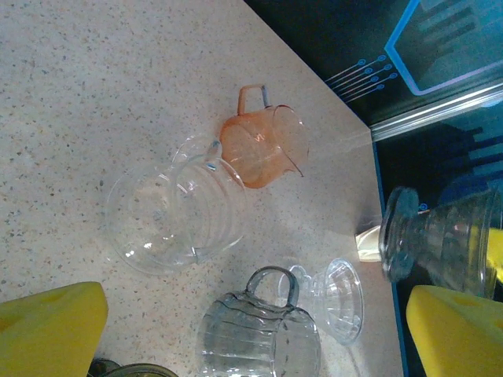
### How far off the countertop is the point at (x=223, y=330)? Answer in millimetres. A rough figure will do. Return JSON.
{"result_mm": 47}

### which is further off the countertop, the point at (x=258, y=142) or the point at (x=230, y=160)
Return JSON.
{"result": "point at (x=258, y=142)"}

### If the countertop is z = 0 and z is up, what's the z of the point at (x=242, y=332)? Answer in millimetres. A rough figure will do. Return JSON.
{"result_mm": 69}

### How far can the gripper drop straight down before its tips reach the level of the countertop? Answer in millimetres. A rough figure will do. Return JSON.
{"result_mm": 207}

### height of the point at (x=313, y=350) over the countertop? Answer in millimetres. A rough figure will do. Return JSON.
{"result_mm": 104}

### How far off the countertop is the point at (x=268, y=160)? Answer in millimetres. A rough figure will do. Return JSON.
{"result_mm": 58}

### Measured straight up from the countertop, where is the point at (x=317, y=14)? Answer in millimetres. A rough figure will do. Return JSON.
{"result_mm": 74}

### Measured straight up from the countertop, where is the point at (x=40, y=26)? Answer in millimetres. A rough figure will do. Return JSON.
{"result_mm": 0}

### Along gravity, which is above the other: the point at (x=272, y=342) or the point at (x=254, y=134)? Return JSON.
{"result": "point at (x=272, y=342)"}

